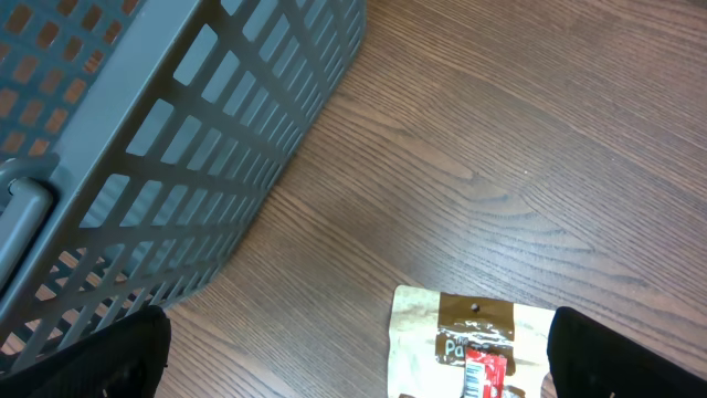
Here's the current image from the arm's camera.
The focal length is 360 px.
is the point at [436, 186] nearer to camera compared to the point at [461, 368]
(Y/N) N
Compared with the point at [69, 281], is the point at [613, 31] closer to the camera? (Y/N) N
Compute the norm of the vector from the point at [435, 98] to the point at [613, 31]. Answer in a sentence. The 3D distance between the point at [435, 98] and the point at [613, 31] comes to 0.189 meters.
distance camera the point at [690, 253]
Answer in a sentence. The camera's distance to the point at [690, 253] comes out to 0.330 meters.
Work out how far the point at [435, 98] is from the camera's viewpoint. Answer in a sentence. From the lens, the point at [435, 98] is about 0.375 meters away.
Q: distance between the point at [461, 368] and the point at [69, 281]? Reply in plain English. Straight-line distance, the point at [461, 368] to the point at [69, 281]: 0.295 meters.
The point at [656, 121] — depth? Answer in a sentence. Seen from the camera, the point at [656, 121] lies at a depth of 0.345 meters.
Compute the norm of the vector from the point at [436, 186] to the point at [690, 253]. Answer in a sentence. The distance of the point at [436, 186] from the point at [690, 253] is about 0.241 meters.
